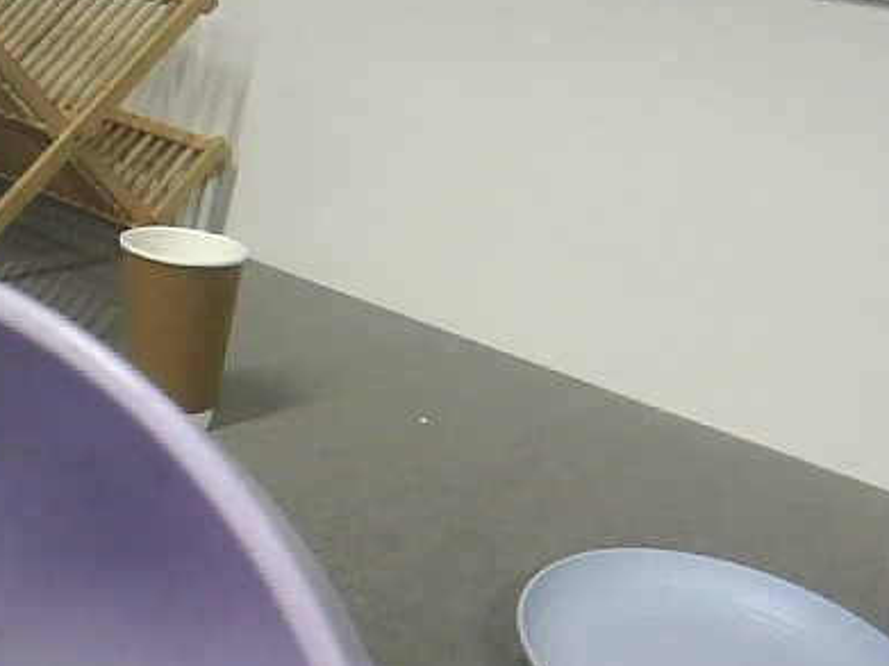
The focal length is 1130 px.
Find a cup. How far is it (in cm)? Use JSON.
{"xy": [180, 271], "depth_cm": 74.2}
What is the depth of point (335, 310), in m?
1.137
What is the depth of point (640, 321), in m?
1.022
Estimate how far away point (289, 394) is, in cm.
91.0
